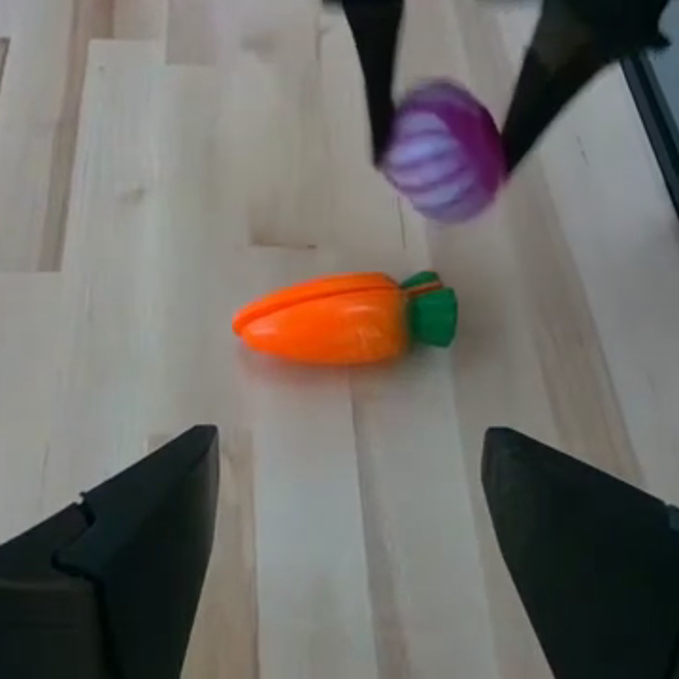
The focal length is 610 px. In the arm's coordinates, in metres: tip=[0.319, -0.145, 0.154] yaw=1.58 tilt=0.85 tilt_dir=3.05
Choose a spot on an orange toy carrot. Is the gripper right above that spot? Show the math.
Orange toy carrot: pixel (340, 319)
Where the gripper would land: (281, 572)
Error right in the image ≈ 0.020 m
Error up in the image ≈ 0.091 m
Image right, in the arm's axes = (cos(yaw), sin(yaw)) = (cos(1.58), sin(1.58)) = (-0.009, 1.000)
Image up, in the arm's axes = (-sin(yaw), cos(yaw)) = (-1.000, -0.009)
Move = error right · image right + error up · image up = 0.020 · (-0.009, 1.000) + 0.091 · (-1.000, -0.009) = (-0.091, 0.019) m
New position = tip + move = (0.319, -0.145) + (-0.091, 0.019) = (0.228, -0.126) m
Length of the move = √((-0.091)² + 0.019²) = 0.093 m
Lined up (within 0.02 m)? 0.093 ≥ 0.02, so no
